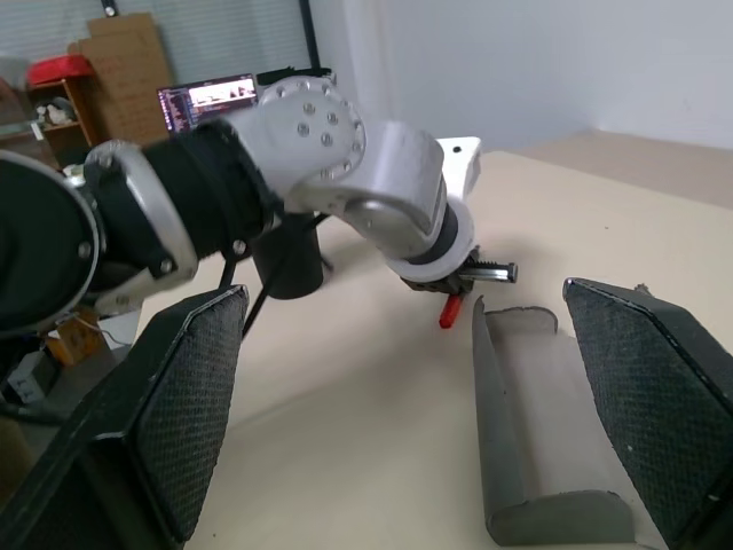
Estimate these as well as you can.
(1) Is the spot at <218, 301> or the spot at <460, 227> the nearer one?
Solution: the spot at <218, 301>
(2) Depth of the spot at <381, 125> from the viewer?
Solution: 21.6 cm
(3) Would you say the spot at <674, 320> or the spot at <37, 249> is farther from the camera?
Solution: the spot at <37, 249>
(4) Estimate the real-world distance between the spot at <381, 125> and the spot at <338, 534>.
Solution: 19.3 cm
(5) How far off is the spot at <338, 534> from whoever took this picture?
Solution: 20.6 cm
